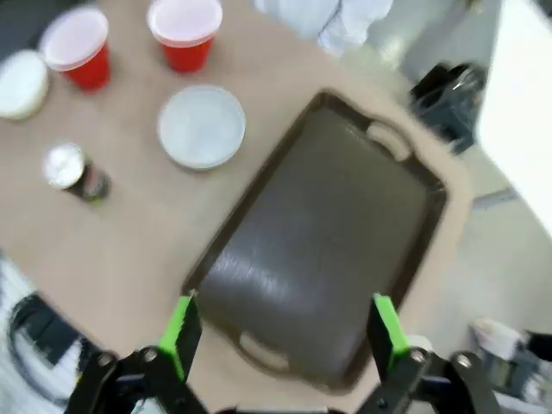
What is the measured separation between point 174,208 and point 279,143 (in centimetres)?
17.1

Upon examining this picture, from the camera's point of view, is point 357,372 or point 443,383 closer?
point 443,383

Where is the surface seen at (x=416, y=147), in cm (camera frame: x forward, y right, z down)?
(51.8, 24.4, -12.1)

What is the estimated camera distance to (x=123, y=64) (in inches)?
16.90

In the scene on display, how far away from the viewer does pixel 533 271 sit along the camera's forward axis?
5.748 ft

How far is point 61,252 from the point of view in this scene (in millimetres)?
370

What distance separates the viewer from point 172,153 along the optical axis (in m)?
0.408

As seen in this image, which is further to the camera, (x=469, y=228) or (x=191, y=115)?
(x=469, y=228)

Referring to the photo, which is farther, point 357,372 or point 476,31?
point 476,31

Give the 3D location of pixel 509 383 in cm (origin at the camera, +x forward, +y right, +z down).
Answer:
(125.0, 130.6, 96.4)

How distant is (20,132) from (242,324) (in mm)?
473

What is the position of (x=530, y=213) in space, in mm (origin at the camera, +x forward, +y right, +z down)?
(1819, 1880, -6)

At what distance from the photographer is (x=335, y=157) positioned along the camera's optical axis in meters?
0.476

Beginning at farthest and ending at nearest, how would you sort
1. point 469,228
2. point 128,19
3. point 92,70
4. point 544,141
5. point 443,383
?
point 469,228
point 544,141
point 128,19
point 92,70
point 443,383

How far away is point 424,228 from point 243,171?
30.9 centimetres

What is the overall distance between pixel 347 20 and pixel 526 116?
1.899 feet

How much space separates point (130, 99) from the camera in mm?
424

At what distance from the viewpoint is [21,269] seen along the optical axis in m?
0.350

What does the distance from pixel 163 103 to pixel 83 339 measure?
1.443ft

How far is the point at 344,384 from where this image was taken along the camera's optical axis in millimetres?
411

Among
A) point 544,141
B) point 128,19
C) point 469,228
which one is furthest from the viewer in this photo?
point 469,228

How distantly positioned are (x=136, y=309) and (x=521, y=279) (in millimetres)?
2326

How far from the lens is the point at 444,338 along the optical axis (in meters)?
1.503
